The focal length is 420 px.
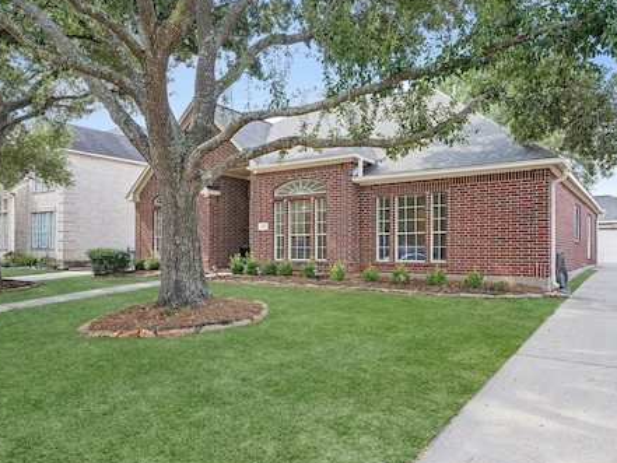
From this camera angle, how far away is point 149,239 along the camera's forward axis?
17.4 meters

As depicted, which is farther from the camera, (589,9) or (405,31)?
(405,31)

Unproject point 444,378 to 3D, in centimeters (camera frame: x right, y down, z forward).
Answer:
(138, 148, 405)

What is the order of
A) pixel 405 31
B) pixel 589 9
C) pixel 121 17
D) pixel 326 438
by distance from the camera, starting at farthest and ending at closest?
pixel 121 17
pixel 405 31
pixel 589 9
pixel 326 438

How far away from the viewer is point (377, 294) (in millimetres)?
9774

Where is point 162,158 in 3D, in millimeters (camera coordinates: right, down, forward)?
(-2455, -1243, 7632)

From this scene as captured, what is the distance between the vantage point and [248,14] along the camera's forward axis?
1086cm

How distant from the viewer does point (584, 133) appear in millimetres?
8969

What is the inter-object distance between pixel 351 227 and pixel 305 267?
6.01ft

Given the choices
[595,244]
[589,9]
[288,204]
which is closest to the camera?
[589,9]

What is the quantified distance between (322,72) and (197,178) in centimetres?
333

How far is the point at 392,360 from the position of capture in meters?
4.67

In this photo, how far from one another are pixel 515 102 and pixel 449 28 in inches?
81.5

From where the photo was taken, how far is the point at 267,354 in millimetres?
5110

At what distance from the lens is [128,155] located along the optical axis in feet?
80.4

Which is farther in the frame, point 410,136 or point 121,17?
point 121,17

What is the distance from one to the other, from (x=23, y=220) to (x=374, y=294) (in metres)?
22.0

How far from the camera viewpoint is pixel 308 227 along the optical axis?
1343 cm

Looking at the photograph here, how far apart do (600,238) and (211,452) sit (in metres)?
26.6

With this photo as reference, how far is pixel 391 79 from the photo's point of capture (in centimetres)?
630

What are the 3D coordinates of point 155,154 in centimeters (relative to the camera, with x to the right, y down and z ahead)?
(-258, -132, 766)

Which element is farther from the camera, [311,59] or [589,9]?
[311,59]

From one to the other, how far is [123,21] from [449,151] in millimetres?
8453
